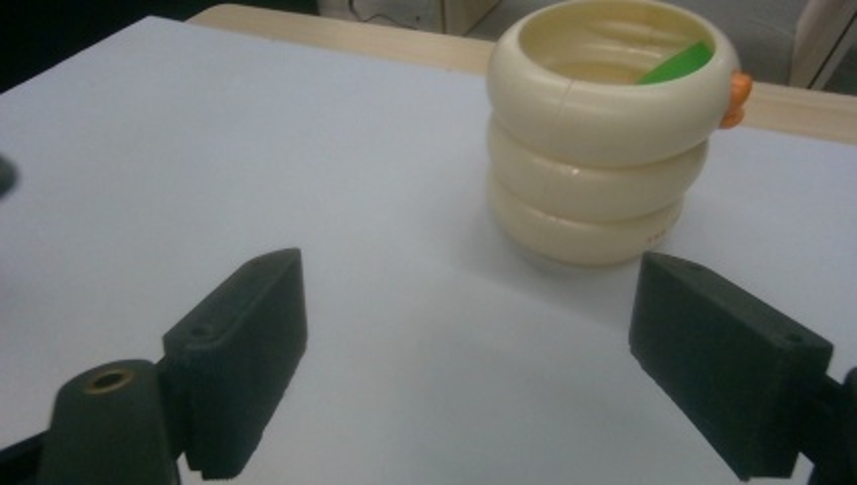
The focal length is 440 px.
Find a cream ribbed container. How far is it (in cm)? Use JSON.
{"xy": [607, 130], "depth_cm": 16.1}
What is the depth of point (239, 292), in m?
0.076
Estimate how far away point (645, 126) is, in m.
0.157
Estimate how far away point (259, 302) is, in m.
0.074
